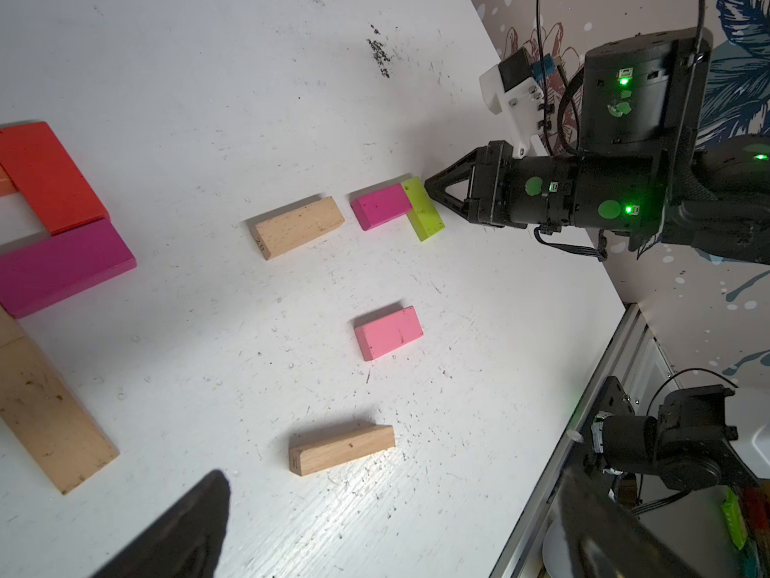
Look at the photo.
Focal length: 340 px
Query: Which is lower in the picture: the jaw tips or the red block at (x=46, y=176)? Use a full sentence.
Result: In the picture, the jaw tips appear lower than the red block at (x=46, y=176).
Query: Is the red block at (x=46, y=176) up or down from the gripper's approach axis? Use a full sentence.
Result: In the tool frame, the vertical direction toward the red block at (x=46, y=176) is up.
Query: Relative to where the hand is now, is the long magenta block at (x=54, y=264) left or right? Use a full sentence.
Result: The lateral correction needed for the long magenta block at (x=54, y=264) is to the left.
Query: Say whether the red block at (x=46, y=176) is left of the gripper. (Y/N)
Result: Y
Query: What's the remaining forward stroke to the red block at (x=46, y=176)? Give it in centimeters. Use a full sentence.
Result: To be level with the red block at (x=46, y=176), the gripper must still advance 13.8 centimeters.
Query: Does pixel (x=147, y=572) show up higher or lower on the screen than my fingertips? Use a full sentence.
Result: In the picture, pixel (x=147, y=572) appears lower than the fingertips.
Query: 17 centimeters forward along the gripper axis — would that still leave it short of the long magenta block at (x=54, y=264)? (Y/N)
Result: N
